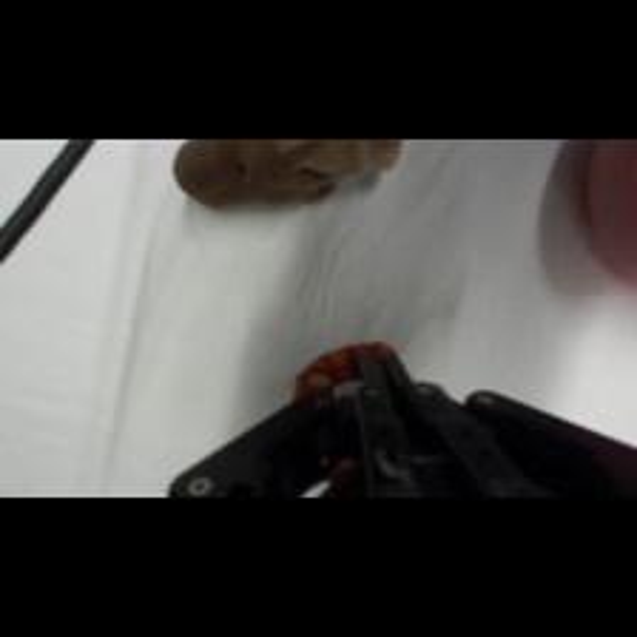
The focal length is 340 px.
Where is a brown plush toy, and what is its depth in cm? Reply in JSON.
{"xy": [285, 169], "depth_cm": 17.0}
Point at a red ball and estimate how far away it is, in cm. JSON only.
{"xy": [339, 373], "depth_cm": 15.4}
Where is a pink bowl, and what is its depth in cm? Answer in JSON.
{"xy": [604, 200], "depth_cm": 20.3}
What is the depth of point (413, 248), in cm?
22.7
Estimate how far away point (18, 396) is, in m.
0.230
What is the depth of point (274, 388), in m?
0.237
